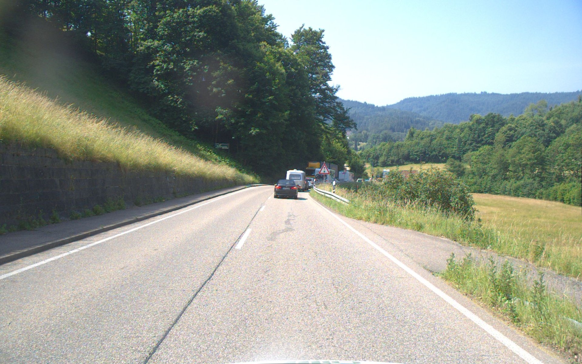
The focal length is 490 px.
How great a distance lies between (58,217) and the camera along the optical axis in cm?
1348

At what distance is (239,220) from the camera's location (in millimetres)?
16830

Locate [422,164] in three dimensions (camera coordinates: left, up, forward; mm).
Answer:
(-7594, 851, 29323)

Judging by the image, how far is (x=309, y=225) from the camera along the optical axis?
15.9 m

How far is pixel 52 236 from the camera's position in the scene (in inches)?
435

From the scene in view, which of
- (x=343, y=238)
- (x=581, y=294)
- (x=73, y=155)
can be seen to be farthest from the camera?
(x=73, y=155)

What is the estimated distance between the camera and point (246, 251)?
395 inches

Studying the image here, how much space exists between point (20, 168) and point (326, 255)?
26.3 feet

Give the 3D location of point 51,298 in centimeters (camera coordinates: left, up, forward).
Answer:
(297, -138, 594)

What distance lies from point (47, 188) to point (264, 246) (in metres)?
6.59

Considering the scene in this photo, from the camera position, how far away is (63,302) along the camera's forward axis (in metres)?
5.83

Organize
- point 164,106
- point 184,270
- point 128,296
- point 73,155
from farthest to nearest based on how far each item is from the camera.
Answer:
1. point 164,106
2. point 73,155
3. point 184,270
4. point 128,296

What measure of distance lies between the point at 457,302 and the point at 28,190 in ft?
35.0

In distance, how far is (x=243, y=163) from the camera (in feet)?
244

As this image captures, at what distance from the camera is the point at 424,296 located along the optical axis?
6.49 metres

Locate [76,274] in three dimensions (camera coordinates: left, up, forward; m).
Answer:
(3.32, -1.37, 7.42)

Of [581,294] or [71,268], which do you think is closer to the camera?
[71,268]

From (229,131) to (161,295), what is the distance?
7157 cm

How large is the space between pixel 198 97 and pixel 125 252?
67.7 metres

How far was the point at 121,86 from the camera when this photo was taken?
74.7 meters

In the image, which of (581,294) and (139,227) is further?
(139,227)

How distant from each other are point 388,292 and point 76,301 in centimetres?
399

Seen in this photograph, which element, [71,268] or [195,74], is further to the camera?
[195,74]
